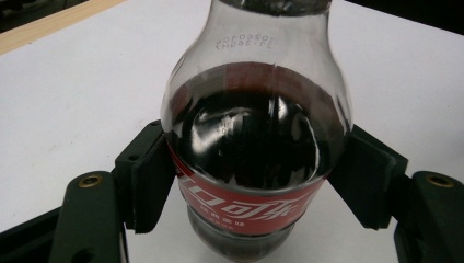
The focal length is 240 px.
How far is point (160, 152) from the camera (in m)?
0.086
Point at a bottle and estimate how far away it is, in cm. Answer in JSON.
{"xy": [256, 115], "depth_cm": 7.0}
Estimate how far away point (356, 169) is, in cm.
9.0
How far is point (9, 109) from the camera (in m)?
0.237
